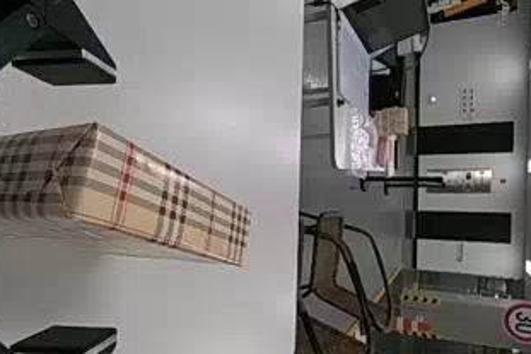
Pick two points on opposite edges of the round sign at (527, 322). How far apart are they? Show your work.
Actual size ≈ 44.8 cm
Edge pixels: (527, 303), (527, 342)
Size in the image = 342 − 303 = 39 px
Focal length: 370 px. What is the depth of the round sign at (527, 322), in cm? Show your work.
Distance from the camera = focal length × actual size / size in the image = 370 × 44.8 / 39 = 425.0 cm
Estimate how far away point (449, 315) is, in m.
7.369
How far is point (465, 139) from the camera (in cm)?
899.9
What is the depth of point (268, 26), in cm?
45.1
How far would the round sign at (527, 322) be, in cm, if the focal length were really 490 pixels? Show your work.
Distance from the camera = focal length × actual size / size in the image = 490 × 44.8 / 39 = 562.9 cm
